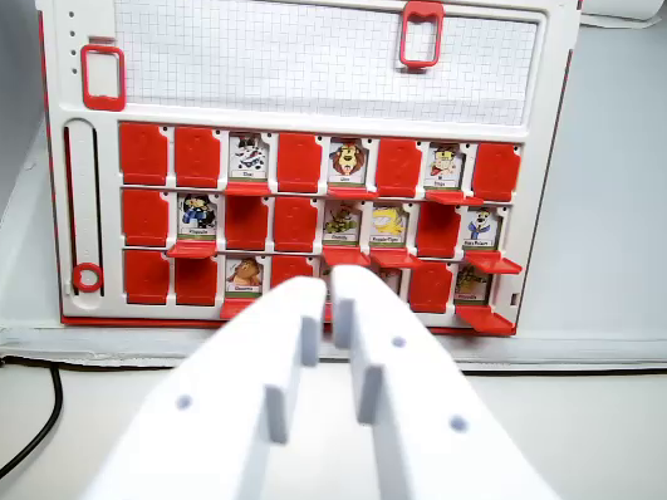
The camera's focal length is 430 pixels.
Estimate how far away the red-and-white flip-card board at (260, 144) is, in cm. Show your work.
Real size ≈ 31.1 cm
Endpoints: (48, 137), (550, 154)
Size in pixels = √((550 − 48)² + (154 − 137)²) = 502 px
Depth = focal length × real size ÷ size in pixels = 430 × 31.1 ÷ 502 = 26.6 cm
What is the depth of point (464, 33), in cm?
26.0
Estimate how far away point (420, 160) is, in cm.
27.6
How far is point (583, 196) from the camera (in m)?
0.400
